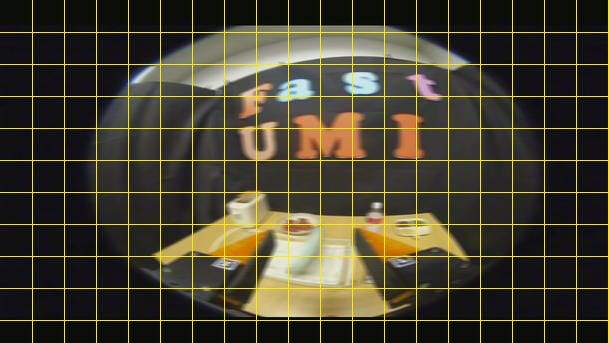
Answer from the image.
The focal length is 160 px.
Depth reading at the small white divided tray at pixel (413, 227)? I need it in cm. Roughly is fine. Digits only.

56

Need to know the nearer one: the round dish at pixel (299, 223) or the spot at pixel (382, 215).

spot at pixel (382, 215)

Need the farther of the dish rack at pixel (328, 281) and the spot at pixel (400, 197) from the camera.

spot at pixel (400, 197)

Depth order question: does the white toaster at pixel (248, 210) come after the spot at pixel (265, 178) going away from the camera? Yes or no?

No

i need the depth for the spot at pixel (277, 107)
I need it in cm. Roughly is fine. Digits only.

75

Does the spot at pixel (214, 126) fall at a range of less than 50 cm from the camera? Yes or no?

No

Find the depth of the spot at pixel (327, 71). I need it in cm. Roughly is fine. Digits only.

63

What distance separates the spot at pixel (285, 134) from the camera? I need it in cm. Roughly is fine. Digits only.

78

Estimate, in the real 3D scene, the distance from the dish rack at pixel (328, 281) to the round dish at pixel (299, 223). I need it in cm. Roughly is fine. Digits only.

38

